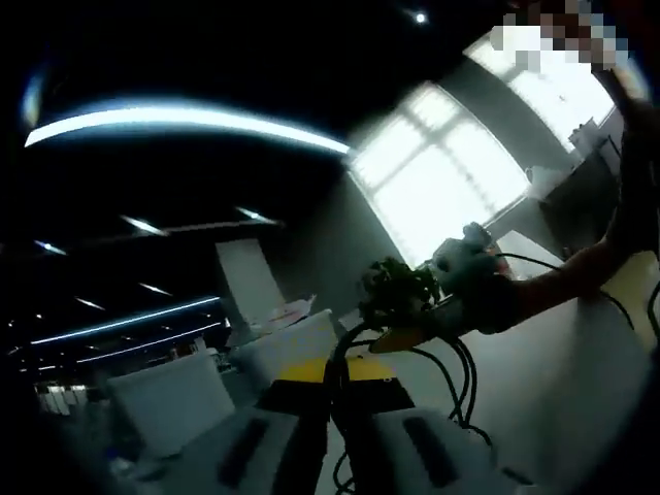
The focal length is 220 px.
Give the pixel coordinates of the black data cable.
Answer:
(468, 374)

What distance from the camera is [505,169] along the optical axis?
1635 millimetres

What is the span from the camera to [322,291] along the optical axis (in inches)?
141.77

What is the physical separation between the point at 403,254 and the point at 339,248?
1022mm

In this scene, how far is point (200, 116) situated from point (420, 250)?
252.8cm

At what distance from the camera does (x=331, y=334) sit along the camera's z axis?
79.8 cm

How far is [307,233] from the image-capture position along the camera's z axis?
11.972 ft

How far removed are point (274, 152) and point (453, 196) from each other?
210.0 cm

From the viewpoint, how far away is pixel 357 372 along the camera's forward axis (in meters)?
0.088

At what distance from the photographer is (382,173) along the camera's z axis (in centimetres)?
262.1

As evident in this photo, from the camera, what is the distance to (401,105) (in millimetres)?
2252

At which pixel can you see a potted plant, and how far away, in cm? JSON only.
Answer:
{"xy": [395, 289], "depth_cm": 89.2}

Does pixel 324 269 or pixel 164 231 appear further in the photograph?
pixel 324 269

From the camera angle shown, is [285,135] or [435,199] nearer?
[285,135]

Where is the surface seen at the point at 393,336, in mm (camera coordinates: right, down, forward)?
(52, 80, 190)

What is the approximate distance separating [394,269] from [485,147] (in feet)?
6.370

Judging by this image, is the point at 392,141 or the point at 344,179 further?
the point at 344,179

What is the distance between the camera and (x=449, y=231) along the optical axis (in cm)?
217.3

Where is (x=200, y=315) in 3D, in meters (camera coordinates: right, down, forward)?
(-3.184, 1.475, 4.170)
